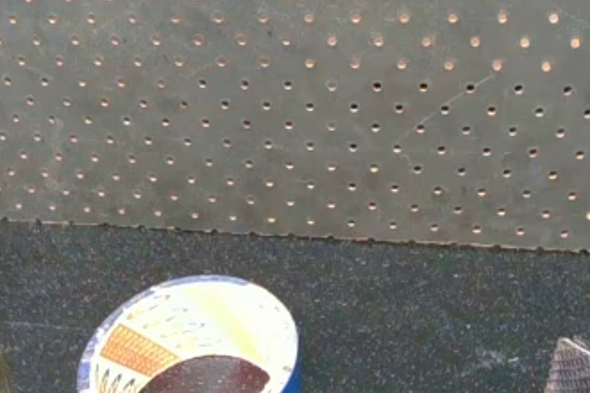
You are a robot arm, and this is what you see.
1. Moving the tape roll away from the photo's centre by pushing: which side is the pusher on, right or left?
right
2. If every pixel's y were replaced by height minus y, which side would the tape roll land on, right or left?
left
